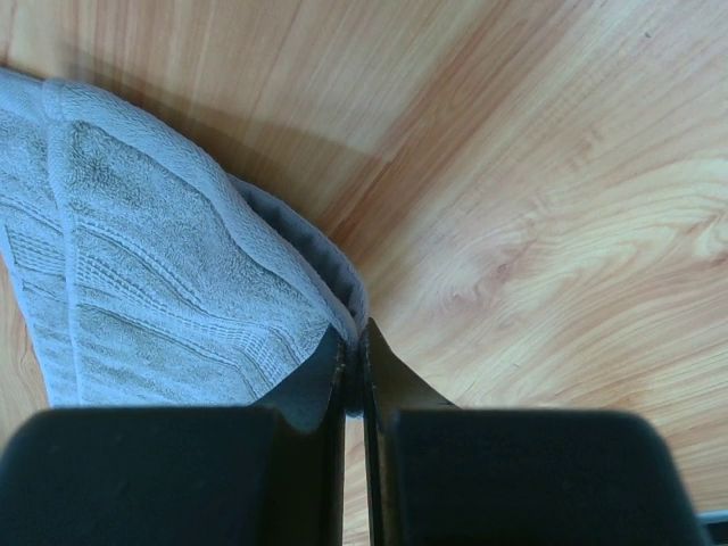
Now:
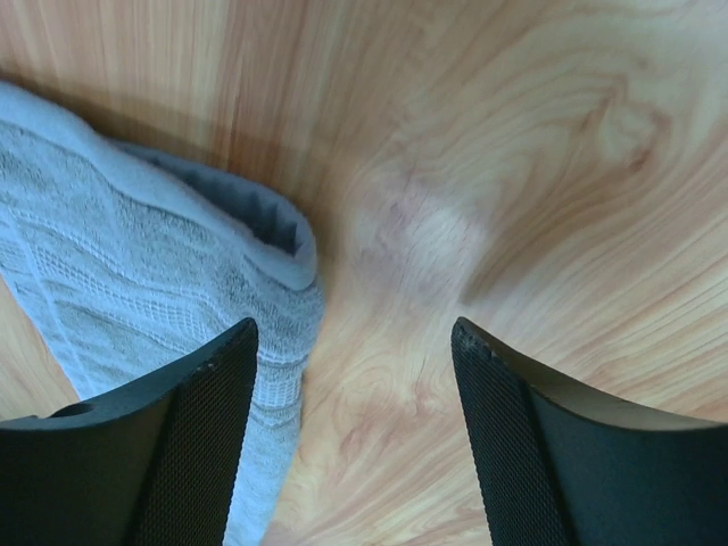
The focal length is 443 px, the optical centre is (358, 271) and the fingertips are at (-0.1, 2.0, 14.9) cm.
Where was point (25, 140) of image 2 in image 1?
[141, 164]
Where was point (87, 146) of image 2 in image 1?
[219, 195]
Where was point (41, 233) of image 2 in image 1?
[102, 243]
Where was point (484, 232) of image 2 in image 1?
[574, 293]
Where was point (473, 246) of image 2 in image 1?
[560, 301]
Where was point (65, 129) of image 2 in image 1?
[199, 170]
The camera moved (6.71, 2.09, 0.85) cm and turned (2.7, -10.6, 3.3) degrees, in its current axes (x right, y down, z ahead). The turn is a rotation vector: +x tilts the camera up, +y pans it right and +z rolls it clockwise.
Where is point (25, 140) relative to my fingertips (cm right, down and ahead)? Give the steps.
Match in image 1: (141, 164)
Lens distortion: small
With the camera's turn undone = (141, 164) rotated by (-2.7, 10.6, -3.3) degrees = (232, 202)
Shift in x = 232 - 25 = 207 px
Pixels from centre = 232 - 358 = -126 px
Depth = (focal length * move right - pixels from centre * move ahead) / shift = (443 * 6.71 - (-126) * 0.85) / 207 = (2972.53 - (-107.1)) / 207 = 3079.63 / 207 = 14.9 cm
Right of the camera ~ -11.4 cm
Down from the camera ~ -4.5 cm
From the fingertips = (right, down, depth) - fingertips = (-11.4, -4.5, 14.9) - (-0.1, 2.0, 14.9) = (-11.3, -6.5, 0.0) cm
Between the fingers? no
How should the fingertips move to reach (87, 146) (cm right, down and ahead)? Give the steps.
Match in image 1: (219, 195)
Lens distortion: small
With the camera's turn undone = (219, 195) rotated by (-2.7, 10.6, -3.3) degrees = (302, 224)
Shift in x = 302 - 87 = 215 px
Pixels from centre = 302 - 358 = -56 px
Depth = (focal length * move right - pixels from centre * move ahead) / shift = (443 * 6.71 - (-56) * 0.85) / 215 = (2972.53 - (-47.6)) / 215 = 3020.13 / 215 = 14.0 cm
Right of the camera = (x - centre x) * depth / focal length = (87 - 358) * 14.0 / 443 = -8.6 cm
Down from the camera = (y - centre y) * depth / focal length = (146 - 271) * 14.0 / 443 = -4.0 cm
From the fingertips = (right, down, depth) - fingertips = (-8.6, -4.0, 14.0) - (-0.1, 2.0, 14.9) = (-8.5, -6.0, -0.9) cm
Between the fingers? no
